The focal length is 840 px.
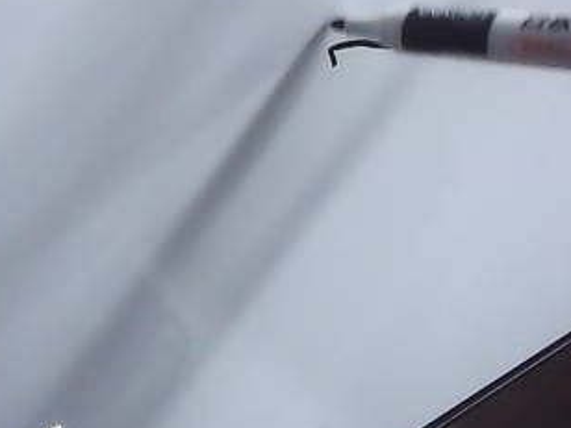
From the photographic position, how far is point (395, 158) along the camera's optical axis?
13.78 inches

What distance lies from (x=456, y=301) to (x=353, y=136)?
0.162 meters

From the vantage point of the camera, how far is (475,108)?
0.364m

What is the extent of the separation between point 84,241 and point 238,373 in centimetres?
12.1

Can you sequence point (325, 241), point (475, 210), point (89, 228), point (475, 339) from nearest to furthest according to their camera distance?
point (89, 228) < point (325, 241) < point (475, 210) < point (475, 339)

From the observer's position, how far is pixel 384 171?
35.0 centimetres

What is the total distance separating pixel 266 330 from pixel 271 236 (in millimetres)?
54

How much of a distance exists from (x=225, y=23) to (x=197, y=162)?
0.163 feet

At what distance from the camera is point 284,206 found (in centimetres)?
32.5

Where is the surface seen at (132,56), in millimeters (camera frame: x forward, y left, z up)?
(246, 45, 46)

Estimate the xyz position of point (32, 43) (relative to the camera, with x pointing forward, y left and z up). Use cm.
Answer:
(22.5, 6.8, 4.6)

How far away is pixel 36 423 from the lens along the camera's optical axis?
31.0cm

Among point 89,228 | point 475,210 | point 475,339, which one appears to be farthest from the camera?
point 475,339

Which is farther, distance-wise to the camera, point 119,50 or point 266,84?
point 266,84

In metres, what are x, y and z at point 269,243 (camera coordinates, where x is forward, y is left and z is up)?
(0.333, 0.006, -0.012)

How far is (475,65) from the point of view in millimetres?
347

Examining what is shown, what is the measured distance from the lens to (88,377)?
312mm

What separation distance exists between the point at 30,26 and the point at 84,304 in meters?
0.106

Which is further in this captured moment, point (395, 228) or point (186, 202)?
point (395, 228)

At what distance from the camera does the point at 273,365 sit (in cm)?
38.3

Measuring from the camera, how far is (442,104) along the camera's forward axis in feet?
1.141

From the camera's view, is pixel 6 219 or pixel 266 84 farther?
pixel 266 84
